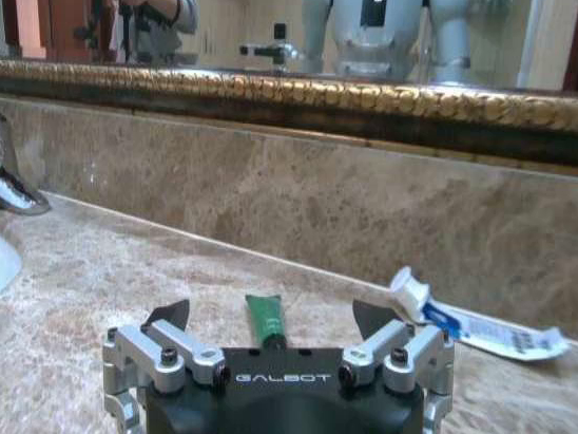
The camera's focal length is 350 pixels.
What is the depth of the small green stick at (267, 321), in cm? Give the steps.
True span ≈ 3.2 cm
Endpoints: (251, 324), (284, 319)
Span in the image = √((284 - 251)² + (324 - 319)²) = 33 px
Depth = focal length × true span / span in the image = 350 × 3.2 / 33 = 33.9 cm
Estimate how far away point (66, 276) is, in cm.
39.2
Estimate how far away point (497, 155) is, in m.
0.34
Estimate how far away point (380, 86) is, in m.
0.37
